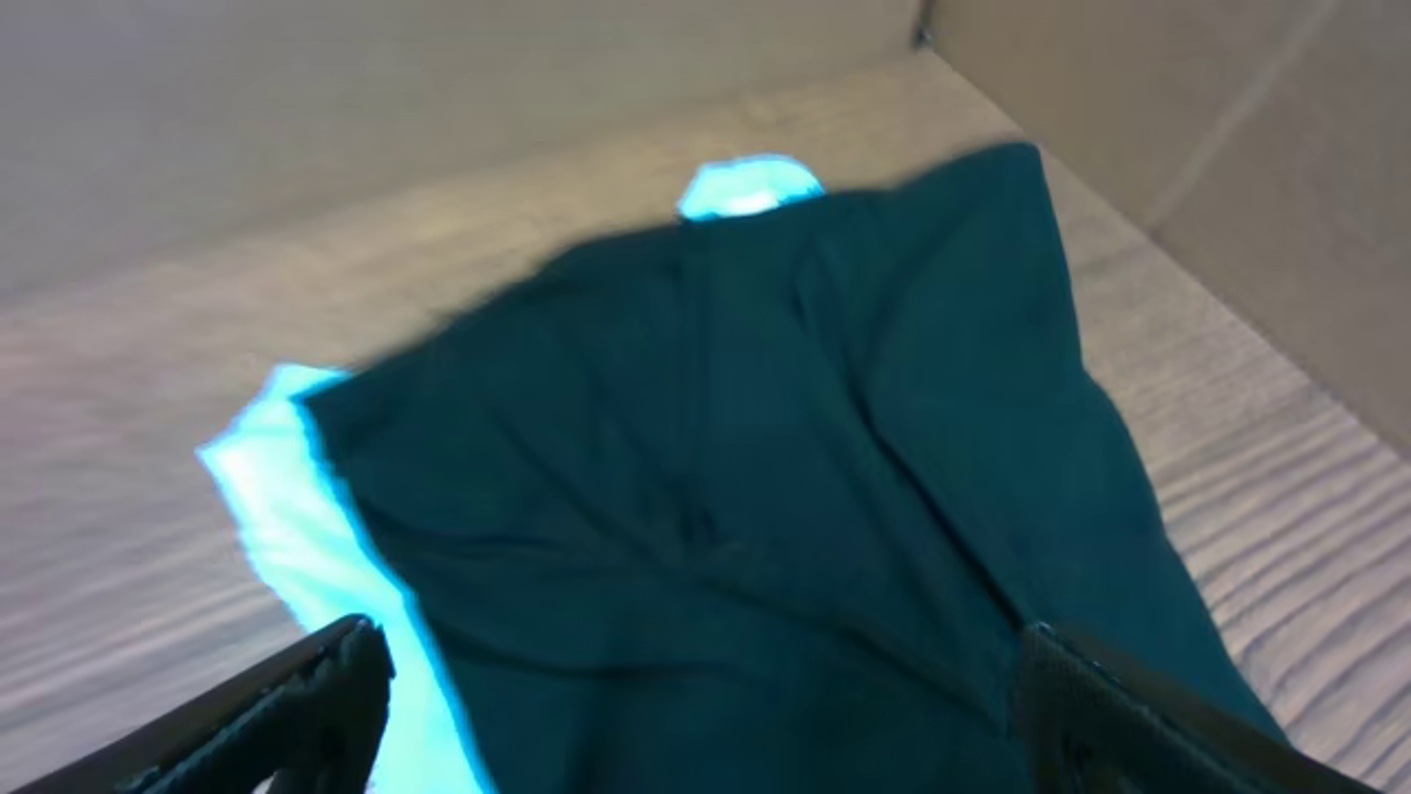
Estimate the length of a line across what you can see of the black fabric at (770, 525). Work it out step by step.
True size ≈ 23.3 cm
Edge pixels: (423, 607), (1129, 441)
Size in the image = √((1129 - 423)² + (607 - 441)²) = 725 px
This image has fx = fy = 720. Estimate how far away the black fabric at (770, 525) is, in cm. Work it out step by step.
Depth = focal length × true size / size in the image = 720 × 23.3 / 725 = 23.1 cm
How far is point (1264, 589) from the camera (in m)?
0.224
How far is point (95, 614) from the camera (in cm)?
21.1
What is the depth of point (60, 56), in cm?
22.9
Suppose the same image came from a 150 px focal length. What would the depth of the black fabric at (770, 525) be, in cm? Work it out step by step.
Depth = focal length × true size / size in the image = 150 × 23.3 / 725 = 4.8 cm
